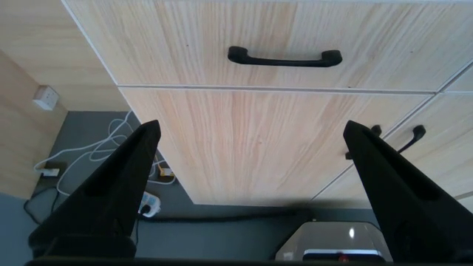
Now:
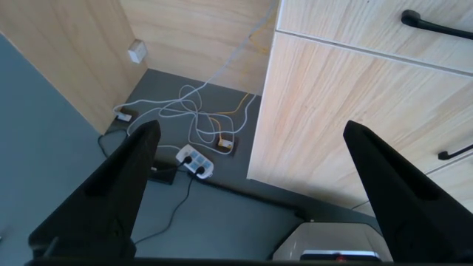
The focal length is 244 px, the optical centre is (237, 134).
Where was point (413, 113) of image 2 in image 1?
[302, 128]
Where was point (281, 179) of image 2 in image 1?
[226, 199]
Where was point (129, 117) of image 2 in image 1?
[57, 170]
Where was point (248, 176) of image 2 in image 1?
[195, 202]
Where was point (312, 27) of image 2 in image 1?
[151, 77]
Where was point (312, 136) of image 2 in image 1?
[225, 163]
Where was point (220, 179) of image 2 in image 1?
[169, 212]
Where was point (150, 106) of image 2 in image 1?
[77, 154]
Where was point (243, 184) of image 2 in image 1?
[194, 211]
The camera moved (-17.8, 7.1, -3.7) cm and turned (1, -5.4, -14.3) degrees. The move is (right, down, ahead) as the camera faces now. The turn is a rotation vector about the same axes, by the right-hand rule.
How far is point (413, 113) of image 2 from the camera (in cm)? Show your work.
Match in image 1: (302, 128)
Lens distortion: small
Corrected for the turn = (302, 128) rotated by (-1, 5.4, 14.3) degrees = (326, 152)
Disparity in x = 326 - 413 = -87 px
Pixels from centre = 326 - 237 = 89 px
Depth = (focal length * move right - pixels from centre * move ahead) / disparity = (244 * (-17.8) - 89 * (-3.7)) / (-87) = (-4343.2 - (-329.3)) / (-87) = -4013.9 / (-87) = 46.1 cm
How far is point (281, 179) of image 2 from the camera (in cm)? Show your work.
Match in image 1: (226, 199)
Lens distortion: small
Corrected for the turn = (226, 199) rotated by (-1, 5.4, 14.3) degrees = (232, 201)
Disparity in x = 232 - 281 = -49 px
Pixels from centre = 232 - 237 = -5 px
Depth = (focal length * move right - pixels from centre * move ahead) / disparity = (244 * (-17.8) - (-5) * (-3.7)) / (-49) = (-4343.2 - 18.5) / (-49) = -4361.7 / (-49) = 89.0 cm
